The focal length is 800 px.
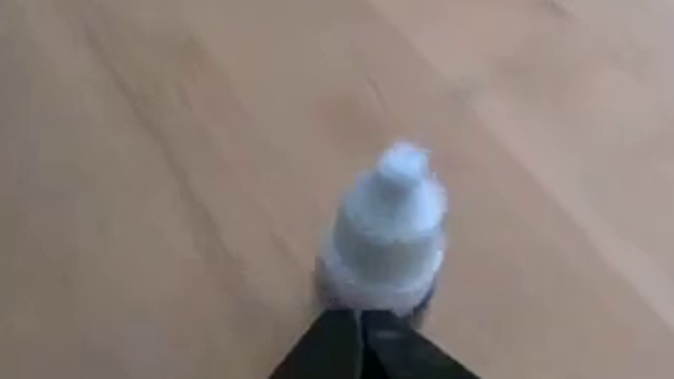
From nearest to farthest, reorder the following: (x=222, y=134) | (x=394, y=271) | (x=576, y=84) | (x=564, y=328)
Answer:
(x=394, y=271), (x=564, y=328), (x=222, y=134), (x=576, y=84)

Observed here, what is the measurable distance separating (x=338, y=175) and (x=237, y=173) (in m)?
0.02

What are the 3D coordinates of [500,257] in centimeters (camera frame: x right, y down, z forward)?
(3.2, 1.3, 15.8)

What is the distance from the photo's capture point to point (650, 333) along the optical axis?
15.0 cm

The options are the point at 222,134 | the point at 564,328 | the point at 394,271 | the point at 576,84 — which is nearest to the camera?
the point at 394,271

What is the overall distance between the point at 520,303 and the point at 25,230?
0.311 ft

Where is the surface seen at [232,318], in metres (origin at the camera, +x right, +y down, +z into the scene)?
(-0.019, 0.023, 0.142)

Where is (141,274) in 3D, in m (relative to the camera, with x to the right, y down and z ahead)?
(-0.037, 0.016, 0.146)

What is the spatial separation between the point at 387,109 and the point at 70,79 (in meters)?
0.07

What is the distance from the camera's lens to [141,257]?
14.9 cm

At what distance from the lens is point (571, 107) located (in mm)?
188

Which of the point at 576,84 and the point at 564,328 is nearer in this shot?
the point at 564,328

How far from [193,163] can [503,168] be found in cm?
6.6

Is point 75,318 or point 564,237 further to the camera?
point 564,237

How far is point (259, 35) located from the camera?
193 mm

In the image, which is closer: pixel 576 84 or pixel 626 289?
pixel 626 289

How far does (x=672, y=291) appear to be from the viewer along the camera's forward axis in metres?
0.16

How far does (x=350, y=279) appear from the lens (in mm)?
132

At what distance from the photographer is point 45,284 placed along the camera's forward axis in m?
0.14

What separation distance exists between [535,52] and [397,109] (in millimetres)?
42

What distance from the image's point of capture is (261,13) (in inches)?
7.81

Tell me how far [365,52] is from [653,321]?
8.8cm

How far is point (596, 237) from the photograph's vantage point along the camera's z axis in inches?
6.44
